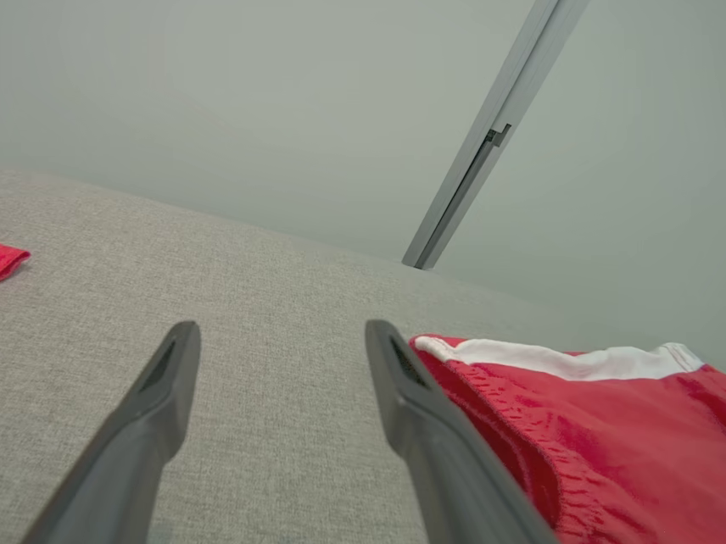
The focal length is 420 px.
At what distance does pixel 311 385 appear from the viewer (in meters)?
0.224

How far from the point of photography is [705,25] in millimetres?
657

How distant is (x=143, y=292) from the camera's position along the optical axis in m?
0.237

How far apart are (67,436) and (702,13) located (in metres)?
0.882

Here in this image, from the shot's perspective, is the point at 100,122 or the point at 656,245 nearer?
the point at 100,122

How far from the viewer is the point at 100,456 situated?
6.0cm

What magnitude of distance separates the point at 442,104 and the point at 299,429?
0.577 meters

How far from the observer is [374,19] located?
1.900 feet

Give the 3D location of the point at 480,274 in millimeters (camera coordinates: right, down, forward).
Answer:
(217, 6, 826)

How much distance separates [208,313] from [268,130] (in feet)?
1.480

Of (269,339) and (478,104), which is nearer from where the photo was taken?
(269,339)

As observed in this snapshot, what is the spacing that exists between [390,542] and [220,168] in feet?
1.949

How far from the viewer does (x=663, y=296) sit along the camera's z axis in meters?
0.907

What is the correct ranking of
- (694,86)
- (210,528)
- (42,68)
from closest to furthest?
1. (210,528)
2. (42,68)
3. (694,86)

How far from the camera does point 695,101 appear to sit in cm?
71.1

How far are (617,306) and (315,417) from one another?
0.874 meters

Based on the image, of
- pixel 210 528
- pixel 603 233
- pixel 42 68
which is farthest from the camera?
pixel 603 233

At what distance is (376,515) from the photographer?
17.5 centimetres

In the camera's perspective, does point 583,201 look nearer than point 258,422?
No

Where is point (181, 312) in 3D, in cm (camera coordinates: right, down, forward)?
(-10.8, 2.4, 23.4)

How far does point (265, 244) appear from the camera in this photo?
14.28 inches

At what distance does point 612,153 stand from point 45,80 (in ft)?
2.845

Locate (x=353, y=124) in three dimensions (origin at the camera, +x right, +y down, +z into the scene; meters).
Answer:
(-0.016, -0.219, 0.643)
